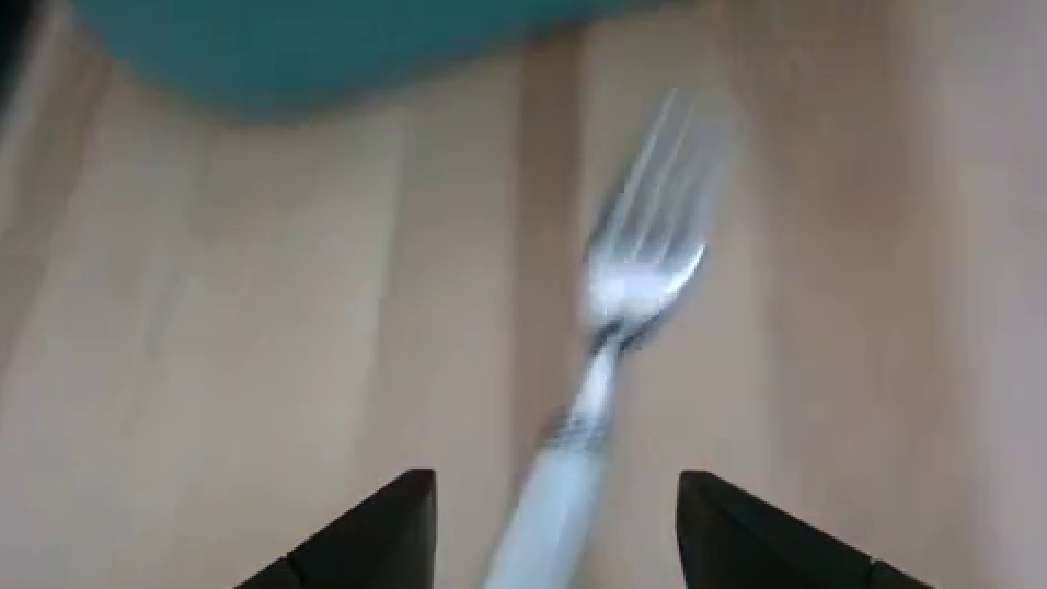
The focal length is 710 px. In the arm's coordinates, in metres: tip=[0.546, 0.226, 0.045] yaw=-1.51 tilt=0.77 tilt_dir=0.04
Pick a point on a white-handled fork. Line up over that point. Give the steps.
White-handled fork: pixel (577, 456)
Spot straight below the gripper: (543, 534)
Gap right in the picture ≈ 0.007 m
Gap up in the picture ≈ 0.016 m
Picture right, in the arm's axes = (cos(yaw), sin(yaw)) = (cos(-1.51), sin(-1.51)) = (0.061, -0.998)
Picture up, in the arm's axes = (-sin(yaw), cos(yaw)) = (0.998, 0.061)
Move = gap right × picture right + gap up × picture up = 0.007 × (0.061, -0.998) + 0.016 × (0.998, 0.061) = (0.016, -0.006) m
Target = tip + move = (0.546, 0.226) + (0.016, -0.006) = (0.562, 0.220) m
Distance to move = √(0.016² + (-0.006)²) = 0.017 m
Lined up to begin with (within 0.02 m)? 0.017 < 0.02, so yes
